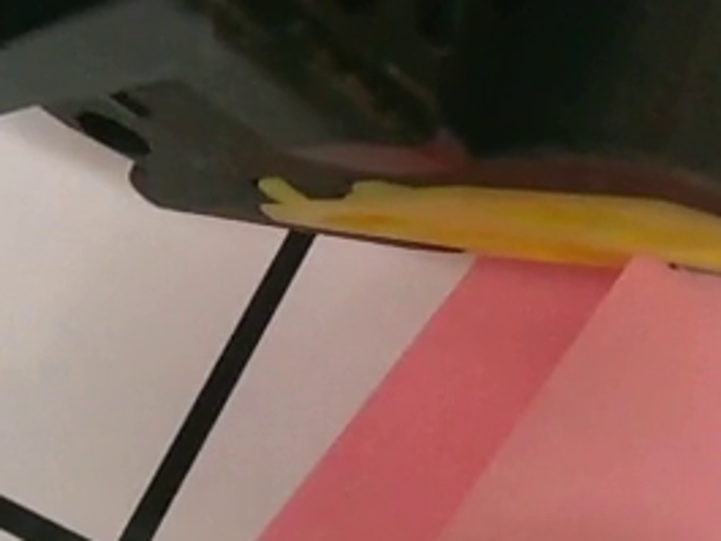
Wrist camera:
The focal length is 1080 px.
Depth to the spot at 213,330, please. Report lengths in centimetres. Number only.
15.1
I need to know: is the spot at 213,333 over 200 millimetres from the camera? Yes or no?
No
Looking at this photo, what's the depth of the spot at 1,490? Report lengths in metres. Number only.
0.138
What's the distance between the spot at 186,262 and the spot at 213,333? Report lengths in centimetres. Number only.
1.2
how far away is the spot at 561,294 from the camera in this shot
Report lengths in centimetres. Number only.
15.6
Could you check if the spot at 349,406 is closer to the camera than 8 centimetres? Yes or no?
No
